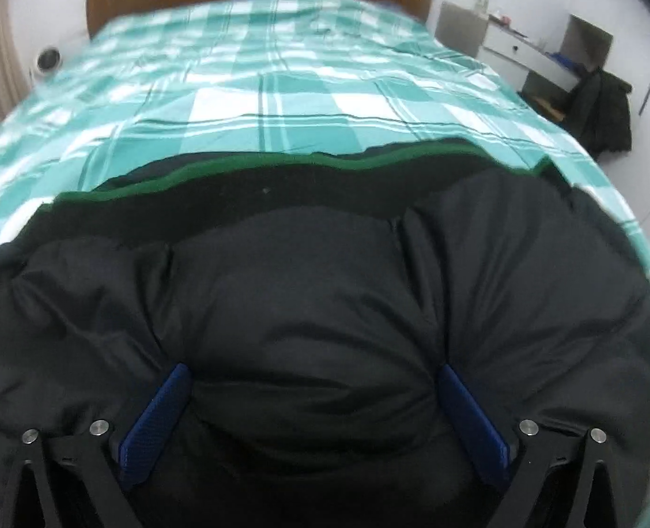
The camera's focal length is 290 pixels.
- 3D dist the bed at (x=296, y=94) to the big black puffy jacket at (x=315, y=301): 34.7 cm
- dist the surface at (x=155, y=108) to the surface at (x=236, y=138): 16.6 cm
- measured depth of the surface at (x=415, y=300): 11.5 cm
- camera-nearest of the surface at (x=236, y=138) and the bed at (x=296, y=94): the surface at (x=236, y=138)
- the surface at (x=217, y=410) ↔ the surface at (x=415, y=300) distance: 8.8 cm
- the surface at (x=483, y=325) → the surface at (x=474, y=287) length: 1.7 cm
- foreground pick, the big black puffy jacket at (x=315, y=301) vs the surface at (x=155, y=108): the big black puffy jacket at (x=315, y=301)
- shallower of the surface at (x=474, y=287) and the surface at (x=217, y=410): the surface at (x=217, y=410)
